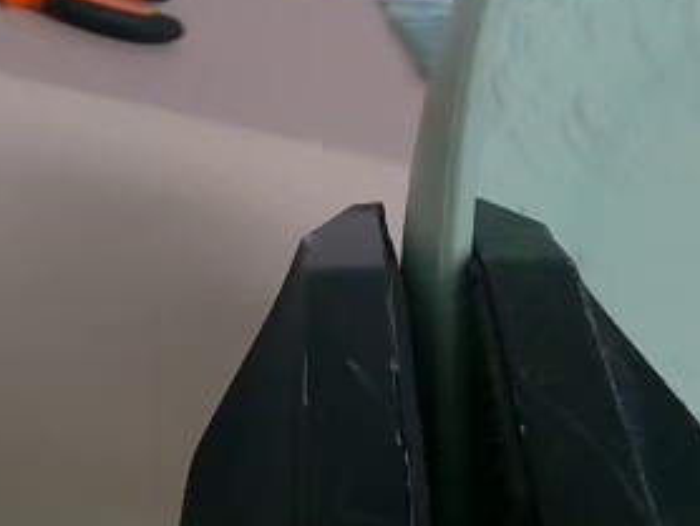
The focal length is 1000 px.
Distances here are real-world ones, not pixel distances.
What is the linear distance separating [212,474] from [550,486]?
2.1cm

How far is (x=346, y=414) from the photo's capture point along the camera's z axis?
0.220 ft

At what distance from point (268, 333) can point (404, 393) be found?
0.011 meters

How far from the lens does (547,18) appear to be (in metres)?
0.129

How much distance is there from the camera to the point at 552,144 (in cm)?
12.6

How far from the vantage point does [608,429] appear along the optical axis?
67mm

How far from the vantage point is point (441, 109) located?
8.7cm

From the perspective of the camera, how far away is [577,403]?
2.69 inches

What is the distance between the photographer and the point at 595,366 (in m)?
0.071

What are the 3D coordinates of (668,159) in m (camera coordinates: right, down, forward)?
(0.045, -0.015, 0.140)

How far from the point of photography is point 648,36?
0.142 m

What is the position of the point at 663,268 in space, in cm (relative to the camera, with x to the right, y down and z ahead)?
(4.2, 0.0, 13.5)

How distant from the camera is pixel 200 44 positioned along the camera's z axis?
53.2cm

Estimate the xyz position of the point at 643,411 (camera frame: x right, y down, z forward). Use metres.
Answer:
(0.020, 0.010, 0.069)
